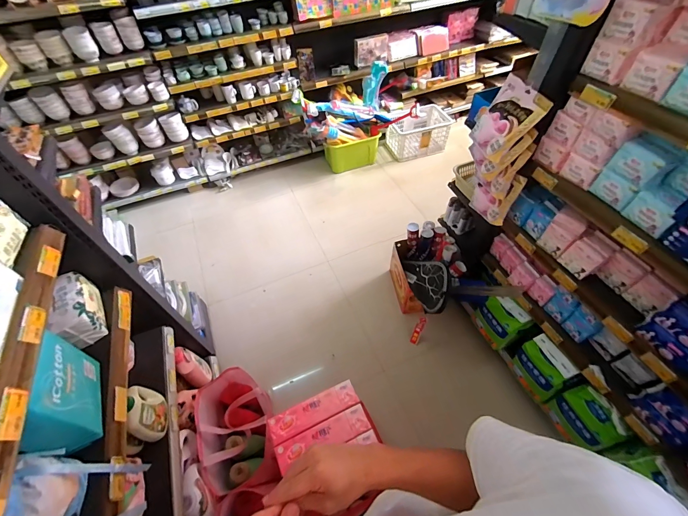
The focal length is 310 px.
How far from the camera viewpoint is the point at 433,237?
160.2 cm

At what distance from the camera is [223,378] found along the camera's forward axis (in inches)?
49.50

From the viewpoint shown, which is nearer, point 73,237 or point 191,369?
point 73,237

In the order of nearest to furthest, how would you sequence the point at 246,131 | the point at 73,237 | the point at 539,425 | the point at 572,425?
the point at 73,237, the point at 572,425, the point at 539,425, the point at 246,131

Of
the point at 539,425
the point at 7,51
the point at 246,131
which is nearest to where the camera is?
the point at 539,425

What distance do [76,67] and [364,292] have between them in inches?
81.35

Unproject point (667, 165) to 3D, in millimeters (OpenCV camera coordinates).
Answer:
(838, -239, 796)

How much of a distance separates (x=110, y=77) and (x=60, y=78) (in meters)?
0.239

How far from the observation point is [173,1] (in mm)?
1661

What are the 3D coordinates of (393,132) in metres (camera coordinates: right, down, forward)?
(0.385, -0.980, 2.394)

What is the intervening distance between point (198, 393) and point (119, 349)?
1.446ft

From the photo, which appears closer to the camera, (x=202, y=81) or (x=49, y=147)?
(x=49, y=147)

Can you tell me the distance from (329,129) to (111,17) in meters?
1.315

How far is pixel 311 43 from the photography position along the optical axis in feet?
7.053

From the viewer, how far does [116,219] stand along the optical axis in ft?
3.820

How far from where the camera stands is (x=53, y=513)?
592 mm

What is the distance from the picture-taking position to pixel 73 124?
188.2cm

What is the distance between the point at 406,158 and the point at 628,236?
1.941 metres

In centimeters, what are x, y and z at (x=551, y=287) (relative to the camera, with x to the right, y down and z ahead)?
(82.0, 11.5, 121.2)

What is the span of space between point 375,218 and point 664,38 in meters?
1.611

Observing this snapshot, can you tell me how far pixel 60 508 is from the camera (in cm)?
60.4

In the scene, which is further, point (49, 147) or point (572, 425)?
point (572, 425)

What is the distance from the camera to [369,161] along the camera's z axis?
247.9 cm
